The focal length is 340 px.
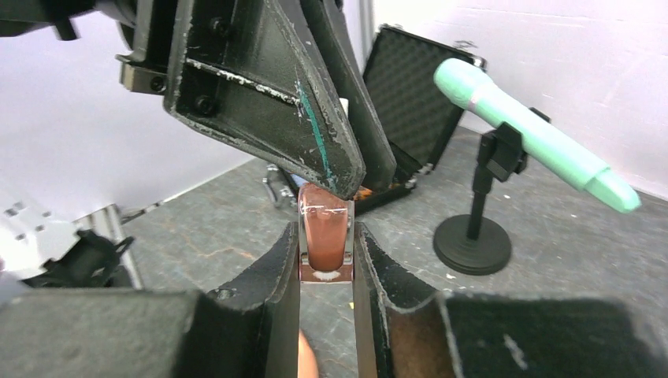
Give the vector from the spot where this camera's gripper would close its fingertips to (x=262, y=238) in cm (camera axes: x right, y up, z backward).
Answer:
(-11.7, -6.5, -43.1)

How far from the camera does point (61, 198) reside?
0.656m

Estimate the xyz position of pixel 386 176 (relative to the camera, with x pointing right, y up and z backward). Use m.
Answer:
(0.020, 0.005, -0.127)

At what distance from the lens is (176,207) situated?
68.0 cm

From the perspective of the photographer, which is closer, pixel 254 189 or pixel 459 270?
pixel 459 270

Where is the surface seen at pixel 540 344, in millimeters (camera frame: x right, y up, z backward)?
(19, -14, -31)

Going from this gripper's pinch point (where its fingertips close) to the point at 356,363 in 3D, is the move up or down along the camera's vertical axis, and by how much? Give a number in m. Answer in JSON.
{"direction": "down", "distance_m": 0.186}

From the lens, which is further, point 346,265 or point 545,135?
point 545,135

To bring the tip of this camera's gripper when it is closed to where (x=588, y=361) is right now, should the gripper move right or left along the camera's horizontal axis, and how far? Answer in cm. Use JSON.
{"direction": "right", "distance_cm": 2.5}

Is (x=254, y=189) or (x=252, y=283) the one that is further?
(x=254, y=189)

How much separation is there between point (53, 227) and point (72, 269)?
0.171ft

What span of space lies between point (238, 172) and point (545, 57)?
63.8 cm

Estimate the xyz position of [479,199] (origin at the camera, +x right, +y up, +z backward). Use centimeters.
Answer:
(19.1, -1.2, -44.2)

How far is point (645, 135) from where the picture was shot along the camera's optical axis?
53.9 centimetres

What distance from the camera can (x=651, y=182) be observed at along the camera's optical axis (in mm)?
560

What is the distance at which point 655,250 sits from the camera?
1.513 feet

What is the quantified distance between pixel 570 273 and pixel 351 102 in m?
0.471

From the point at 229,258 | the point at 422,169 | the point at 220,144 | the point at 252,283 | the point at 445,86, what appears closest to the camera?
the point at 252,283

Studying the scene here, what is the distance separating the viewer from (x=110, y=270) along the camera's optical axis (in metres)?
0.425

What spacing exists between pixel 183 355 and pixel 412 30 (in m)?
0.891

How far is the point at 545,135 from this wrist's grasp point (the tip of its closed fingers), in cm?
27.0

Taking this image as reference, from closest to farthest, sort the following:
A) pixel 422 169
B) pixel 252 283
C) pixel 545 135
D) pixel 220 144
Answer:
pixel 252 283 → pixel 545 135 → pixel 422 169 → pixel 220 144

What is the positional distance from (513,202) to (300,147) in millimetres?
545

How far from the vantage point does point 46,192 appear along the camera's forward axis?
638 millimetres

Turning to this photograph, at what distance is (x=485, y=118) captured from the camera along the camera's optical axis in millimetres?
363

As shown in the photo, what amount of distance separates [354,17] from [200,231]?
647 millimetres

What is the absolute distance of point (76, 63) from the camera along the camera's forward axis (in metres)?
0.577
